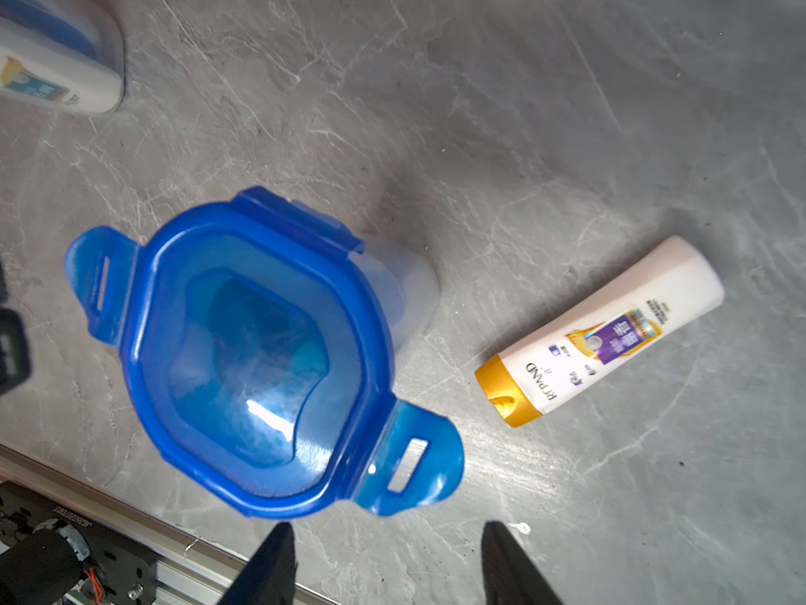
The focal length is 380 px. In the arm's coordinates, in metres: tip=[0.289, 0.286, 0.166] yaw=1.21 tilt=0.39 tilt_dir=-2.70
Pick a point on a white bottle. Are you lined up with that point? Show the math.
White bottle: pixel (670, 288)
Spot straight below the gripper: (402, 512)
Offset right in the image ≈ 0.099 m
Offset up in the image ≈ 0.052 m
Image right, in the arm's axes = (cos(yaw), sin(yaw)) = (cos(1.21), sin(1.21)) = (0.353, 0.936)
Image up, in the arm's axes = (-sin(yaw), cos(yaw)) = (-0.936, 0.353)
Move = offset right · image right + offset up · image up = 0.099 · (0.353, 0.936) + 0.052 · (-0.936, 0.353) = (-0.014, 0.111) m
Target = tip + move = (0.289, 0.286) + (-0.014, 0.111) = (0.275, 0.397) m
Length of the move = √((-0.014)² + 0.111²) = 0.112 m
Lined up (within 0.02 m)? 0.112 ≥ 0.02, so no
